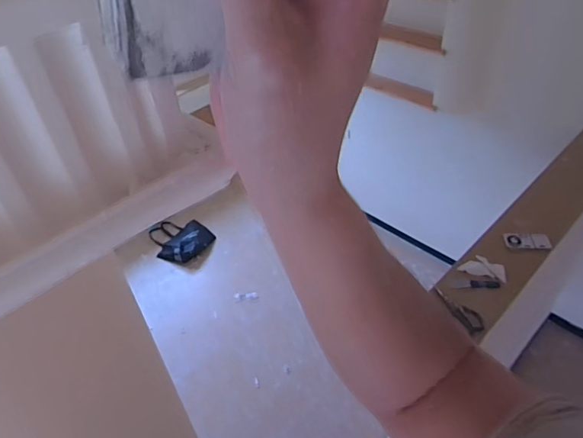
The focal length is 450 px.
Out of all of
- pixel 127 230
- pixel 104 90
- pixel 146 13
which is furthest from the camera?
pixel 127 230

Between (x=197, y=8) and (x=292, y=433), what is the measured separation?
2.680 m

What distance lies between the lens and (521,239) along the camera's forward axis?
6.295 feet

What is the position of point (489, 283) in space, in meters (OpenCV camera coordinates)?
(0.741, 0.241, 1.704)

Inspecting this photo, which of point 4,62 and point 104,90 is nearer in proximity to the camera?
point 4,62

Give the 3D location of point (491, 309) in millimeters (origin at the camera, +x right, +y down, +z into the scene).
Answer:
(716, 324, 1633)

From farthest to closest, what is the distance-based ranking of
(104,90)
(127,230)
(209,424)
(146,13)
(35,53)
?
(209,424) → (127,230) → (104,90) → (35,53) → (146,13)

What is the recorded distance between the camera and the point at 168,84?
221 millimetres

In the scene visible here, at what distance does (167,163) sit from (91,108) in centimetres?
5.3

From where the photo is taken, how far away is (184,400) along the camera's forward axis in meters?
2.704

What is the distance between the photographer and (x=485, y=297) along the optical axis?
166.2 cm

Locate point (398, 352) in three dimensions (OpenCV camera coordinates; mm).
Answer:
(72, 90, 303)

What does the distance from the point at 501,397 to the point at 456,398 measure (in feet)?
0.097

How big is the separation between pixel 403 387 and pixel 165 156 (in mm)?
224

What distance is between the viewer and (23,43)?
0.560 feet

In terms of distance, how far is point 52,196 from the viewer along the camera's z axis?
206 millimetres

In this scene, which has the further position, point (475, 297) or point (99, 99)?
point (475, 297)

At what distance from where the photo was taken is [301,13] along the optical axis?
16.2 centimetres

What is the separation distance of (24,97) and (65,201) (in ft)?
0.170

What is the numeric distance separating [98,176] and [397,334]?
206mm

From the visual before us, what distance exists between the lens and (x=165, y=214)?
0.243 metres

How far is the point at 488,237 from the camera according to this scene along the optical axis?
5.977 ft

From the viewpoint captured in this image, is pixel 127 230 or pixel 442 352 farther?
pixel 442 352
